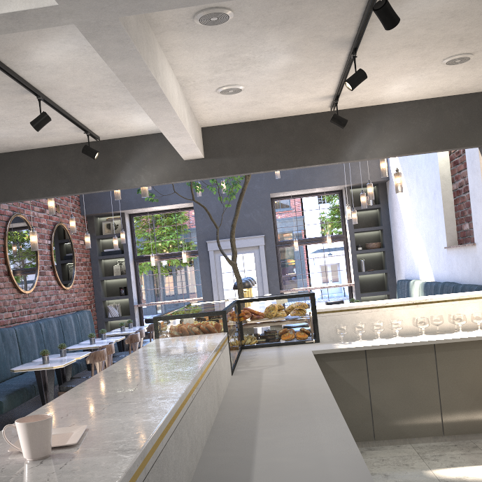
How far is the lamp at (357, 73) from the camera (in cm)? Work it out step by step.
Endpoints: (356, 54), (346, 86)
Physical size ≈ 23.0 cm
Size in the image = √((356 - 346)² + (86 - 54)²) = 34 px
Focal length ≈ 620 px
Distance from the camera = focal length · physical size / size in the image = 620 · 23.0 / 34 = 419.4 cm
